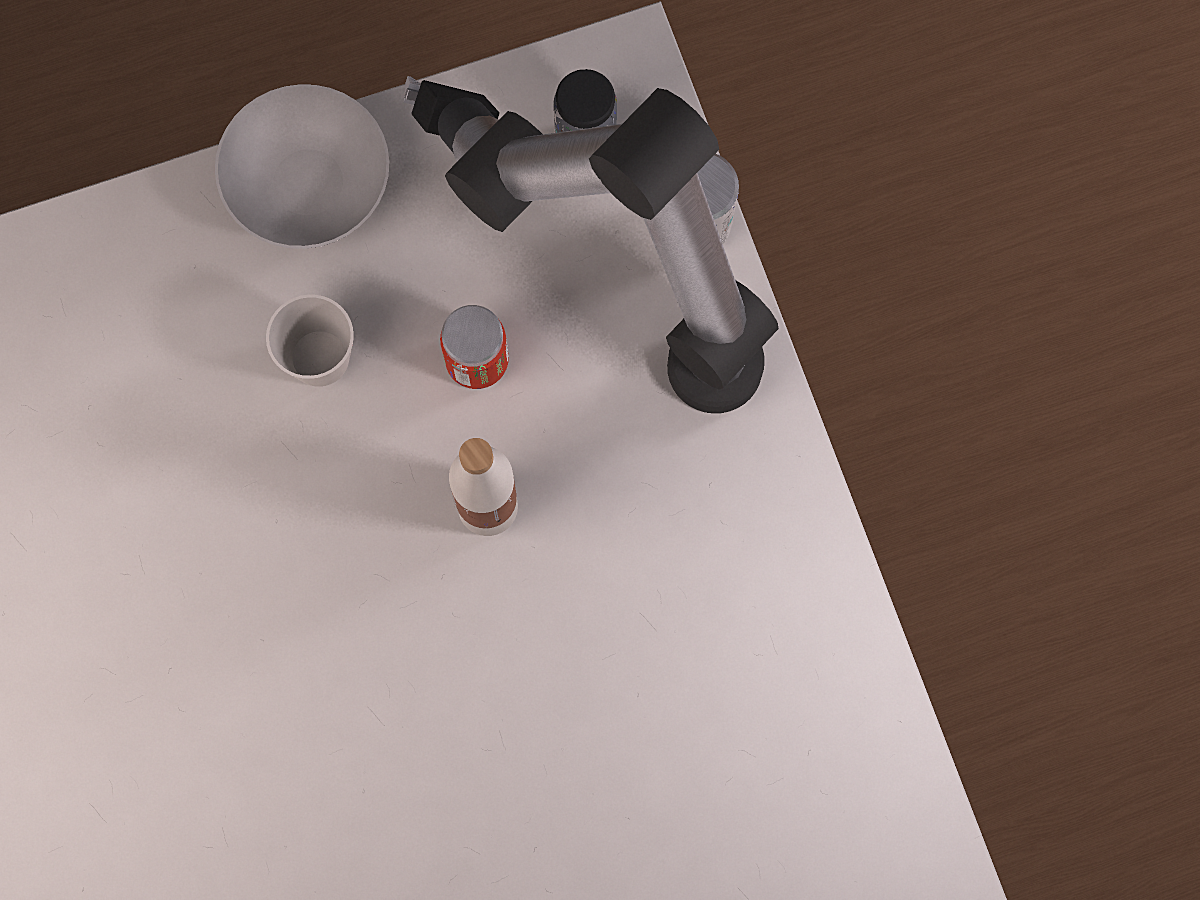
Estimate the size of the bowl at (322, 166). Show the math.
True size ~ 17.5 cm
Edges: (215, 166), (388, 166)
Size in the image = 388 - 215 = 173 px
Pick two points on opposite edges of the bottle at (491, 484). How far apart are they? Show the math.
True size ~ 5.7 cm
Edges: (453, 494), (513, 479)
Size in the image = sqrt((513 - 453)**2 + (494 - 479)**2) = 62 px
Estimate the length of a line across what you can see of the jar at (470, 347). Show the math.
True size ~ 6.2 cm
Edges: (443, 353), (506, 340)
Size in the image = sqrt((506 - 443)**2 + (353 - 340)**2) = 64 px
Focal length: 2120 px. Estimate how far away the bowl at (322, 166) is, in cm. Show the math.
Distance from the camera = focal length * true size / size in the image = 2120 * 17.5 / 173 = 214.5 cm
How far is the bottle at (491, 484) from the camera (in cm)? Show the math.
Distance from the camera = focal length * true size / size in the image = 2120 * 5.7 / 62 = 194.9 cm
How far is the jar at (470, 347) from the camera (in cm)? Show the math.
Distance from the camera = focal length * true size / size in the image = 2120 * 6.2 / 64 = 205.4 cm
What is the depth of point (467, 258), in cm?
217.1
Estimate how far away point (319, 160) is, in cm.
219.0
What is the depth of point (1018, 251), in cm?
301.1
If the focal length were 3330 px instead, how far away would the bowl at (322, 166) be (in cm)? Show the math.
Distance from the camera = focal length * true size / size in the image = 3330 * 17.5 / 173 = 336.8 cm
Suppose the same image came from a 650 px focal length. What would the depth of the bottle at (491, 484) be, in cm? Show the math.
Distance from the camera = focal length * true size / size in the image = 650 * 5.7 / 62 = 59.8 cm
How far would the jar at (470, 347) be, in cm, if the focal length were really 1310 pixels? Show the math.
Distance from the camera = focal length * true size / size in the image = 1310 * 6.2 / 64 = 126.9 cm
